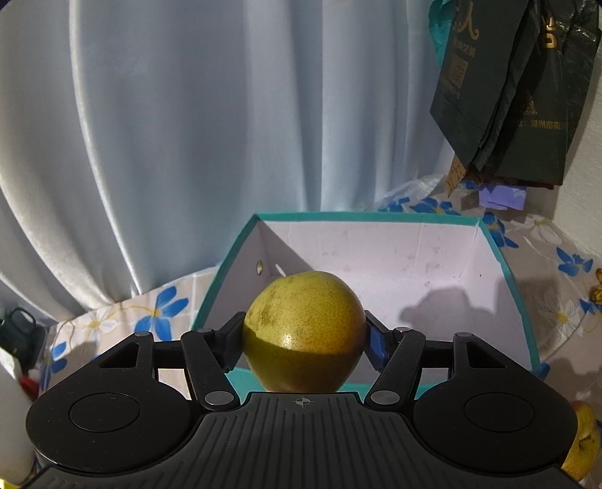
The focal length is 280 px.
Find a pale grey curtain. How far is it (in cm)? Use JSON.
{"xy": [187, 131], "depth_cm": 32.3}
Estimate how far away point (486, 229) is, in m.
0.274
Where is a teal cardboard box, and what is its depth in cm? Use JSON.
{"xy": [493, 307], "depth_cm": 24.7}
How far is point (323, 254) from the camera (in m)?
0.371
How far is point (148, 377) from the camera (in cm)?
6.3
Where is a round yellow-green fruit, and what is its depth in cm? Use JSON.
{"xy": [304, 331], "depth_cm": 10.8}
